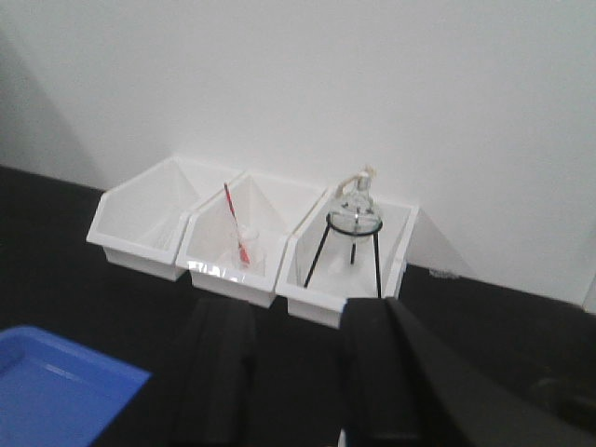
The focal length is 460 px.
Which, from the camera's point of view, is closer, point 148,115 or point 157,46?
point 157,46

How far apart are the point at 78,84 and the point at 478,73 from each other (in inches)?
28.21

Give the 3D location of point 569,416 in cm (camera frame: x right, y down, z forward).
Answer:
(32.0, 24.4, 55.1)

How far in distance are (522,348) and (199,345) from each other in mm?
662

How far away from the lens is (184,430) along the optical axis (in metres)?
0.069

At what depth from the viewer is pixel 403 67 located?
2.187ft

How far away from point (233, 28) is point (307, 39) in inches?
4.93

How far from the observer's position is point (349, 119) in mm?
730

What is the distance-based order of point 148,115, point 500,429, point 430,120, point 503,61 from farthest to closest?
point 148,115
point 430,120
point 503,61
point 500,429

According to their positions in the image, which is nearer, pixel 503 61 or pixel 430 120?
pixel 503 61

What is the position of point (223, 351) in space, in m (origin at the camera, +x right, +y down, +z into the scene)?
(-0.015, 0.028, 0.091)

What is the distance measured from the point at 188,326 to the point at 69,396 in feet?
1.721

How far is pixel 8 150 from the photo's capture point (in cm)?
104.7

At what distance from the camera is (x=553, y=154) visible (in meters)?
0.650

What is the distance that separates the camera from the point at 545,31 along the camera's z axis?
588 millimetres

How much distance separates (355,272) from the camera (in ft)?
2.536

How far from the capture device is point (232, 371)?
0.281 feet

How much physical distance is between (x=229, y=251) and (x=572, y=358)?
0.527m

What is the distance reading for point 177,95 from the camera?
32.42 inches

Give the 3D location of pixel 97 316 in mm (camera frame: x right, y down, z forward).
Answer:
(-282, 148, 652)

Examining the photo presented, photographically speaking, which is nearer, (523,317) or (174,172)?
(523,317)

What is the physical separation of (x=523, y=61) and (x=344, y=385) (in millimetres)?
633

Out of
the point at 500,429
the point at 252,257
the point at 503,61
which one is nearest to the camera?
the point at 500,429
